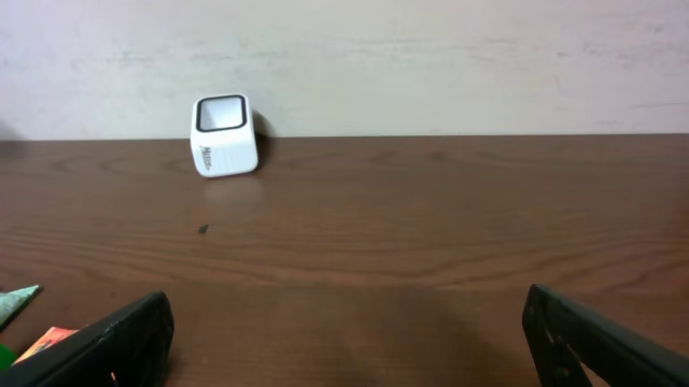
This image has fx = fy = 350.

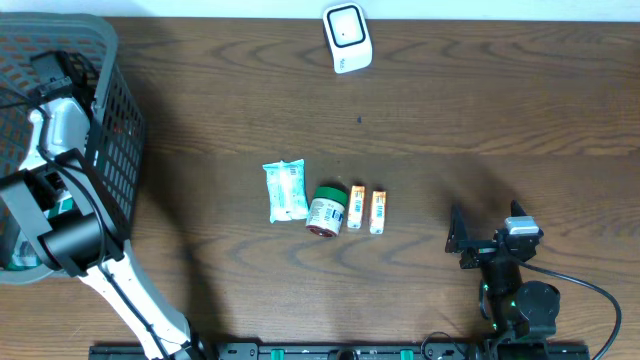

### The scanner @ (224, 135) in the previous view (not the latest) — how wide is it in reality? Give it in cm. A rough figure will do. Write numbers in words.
nine centimetres

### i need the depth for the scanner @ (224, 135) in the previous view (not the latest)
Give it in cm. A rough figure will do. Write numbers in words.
forty-seven centimetres

